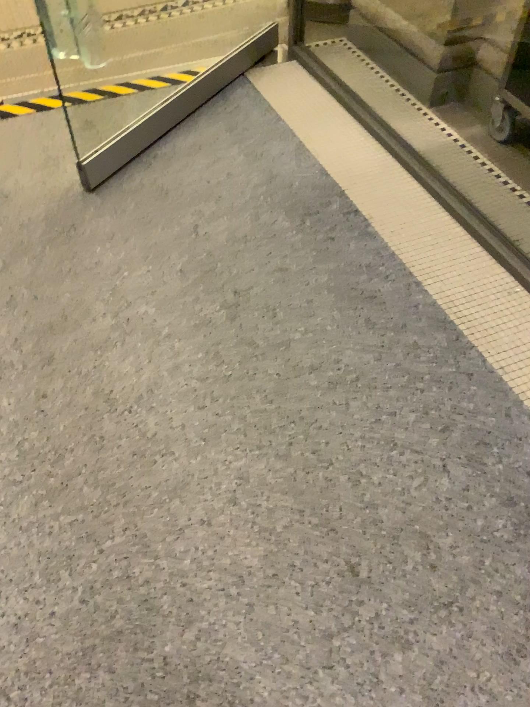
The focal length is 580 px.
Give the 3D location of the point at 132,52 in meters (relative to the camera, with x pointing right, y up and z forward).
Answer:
(-0.63, 1.41, 2.81)

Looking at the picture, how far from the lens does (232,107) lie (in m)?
2.42

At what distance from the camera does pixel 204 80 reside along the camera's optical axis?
2453 millimetres

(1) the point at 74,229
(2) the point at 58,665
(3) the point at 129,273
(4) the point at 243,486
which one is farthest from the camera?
(1) the point at 74,229

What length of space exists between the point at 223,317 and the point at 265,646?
0.86m

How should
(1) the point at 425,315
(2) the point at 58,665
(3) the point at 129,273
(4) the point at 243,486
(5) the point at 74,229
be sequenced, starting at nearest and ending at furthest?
(2) the point at 58,665
(4) the point at 243,486
(1) the point at 425,315
(3) the point at 129,273
(5) the point at 74,229

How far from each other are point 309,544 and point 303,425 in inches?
11.7

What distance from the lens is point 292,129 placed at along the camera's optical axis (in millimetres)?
2309

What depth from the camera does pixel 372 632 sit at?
1137 millimetres

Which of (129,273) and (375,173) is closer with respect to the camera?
(129,273)

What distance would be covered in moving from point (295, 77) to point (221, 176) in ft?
2.72

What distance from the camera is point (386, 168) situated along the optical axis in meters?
2.15

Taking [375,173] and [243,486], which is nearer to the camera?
[243,486]

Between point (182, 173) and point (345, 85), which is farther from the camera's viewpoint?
point (345, 85)

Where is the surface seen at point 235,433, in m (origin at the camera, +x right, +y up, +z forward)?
(-0.07, -0.21, 1.42)

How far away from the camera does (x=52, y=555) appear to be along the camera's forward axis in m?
1.23

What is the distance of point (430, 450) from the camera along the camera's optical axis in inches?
54.6

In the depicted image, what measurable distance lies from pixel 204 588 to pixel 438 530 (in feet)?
1.69

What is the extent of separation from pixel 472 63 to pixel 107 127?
1.48m

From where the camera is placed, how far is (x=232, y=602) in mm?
1171

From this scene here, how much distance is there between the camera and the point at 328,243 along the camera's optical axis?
1871 millimetres

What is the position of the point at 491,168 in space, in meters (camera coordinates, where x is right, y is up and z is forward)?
(0.85, 0.67, 2.19)

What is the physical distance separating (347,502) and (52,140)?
181cm
